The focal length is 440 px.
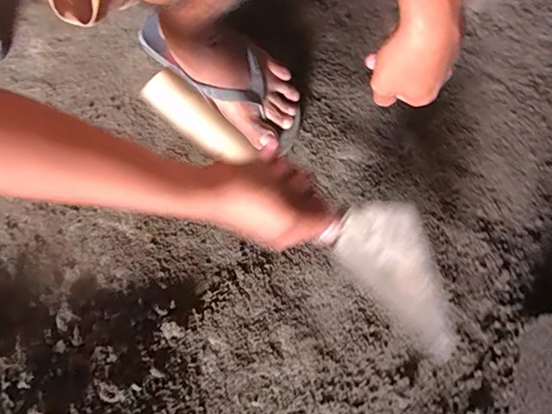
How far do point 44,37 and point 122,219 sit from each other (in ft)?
0.98

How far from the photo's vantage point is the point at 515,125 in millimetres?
609

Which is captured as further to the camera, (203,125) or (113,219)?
(113,219)

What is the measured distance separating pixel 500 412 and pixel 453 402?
47 mm

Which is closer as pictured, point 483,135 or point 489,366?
point 489,366

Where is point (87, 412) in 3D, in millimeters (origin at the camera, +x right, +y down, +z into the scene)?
(-184, 201, 420)

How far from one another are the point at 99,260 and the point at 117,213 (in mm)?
60

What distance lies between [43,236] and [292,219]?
33.5 cm

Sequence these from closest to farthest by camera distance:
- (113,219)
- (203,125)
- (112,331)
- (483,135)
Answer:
1. (203,125)
2. (112,331)
3. (113,219)
4. (483,135)

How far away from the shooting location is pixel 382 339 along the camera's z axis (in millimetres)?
514

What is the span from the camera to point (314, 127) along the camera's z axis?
0.58 m

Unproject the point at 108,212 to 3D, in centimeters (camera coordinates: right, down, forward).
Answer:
(-20.7, 0.7, 53.2)

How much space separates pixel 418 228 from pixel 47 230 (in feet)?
1.40

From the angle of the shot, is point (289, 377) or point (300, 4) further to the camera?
point (300, 4)

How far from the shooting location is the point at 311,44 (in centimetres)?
62.1

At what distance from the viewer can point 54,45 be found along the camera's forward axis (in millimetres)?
604

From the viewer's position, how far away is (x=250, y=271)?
1.704 feet

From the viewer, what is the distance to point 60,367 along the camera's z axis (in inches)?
17.81

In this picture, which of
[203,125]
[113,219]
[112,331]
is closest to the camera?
[203,125]

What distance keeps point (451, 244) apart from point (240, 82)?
0.33m

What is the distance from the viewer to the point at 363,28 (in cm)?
63.0

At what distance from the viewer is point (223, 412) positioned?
0.48m

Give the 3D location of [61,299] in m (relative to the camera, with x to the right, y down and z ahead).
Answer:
(-0.247, 0.106, 0.495)
